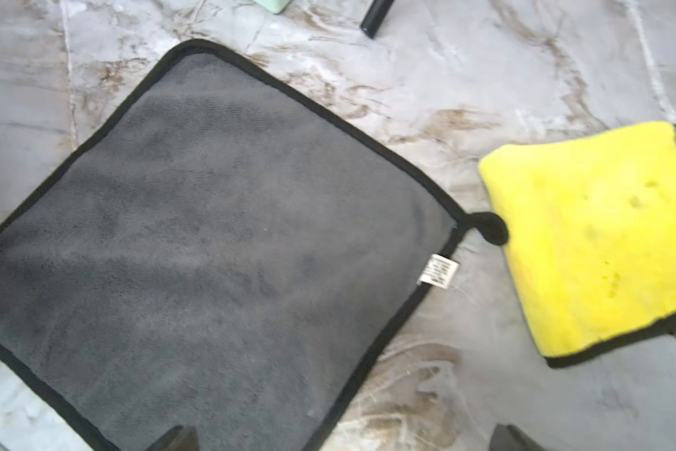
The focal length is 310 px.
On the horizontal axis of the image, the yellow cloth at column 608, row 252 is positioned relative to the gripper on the right.
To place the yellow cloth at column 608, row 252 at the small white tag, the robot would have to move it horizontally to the left in the image.
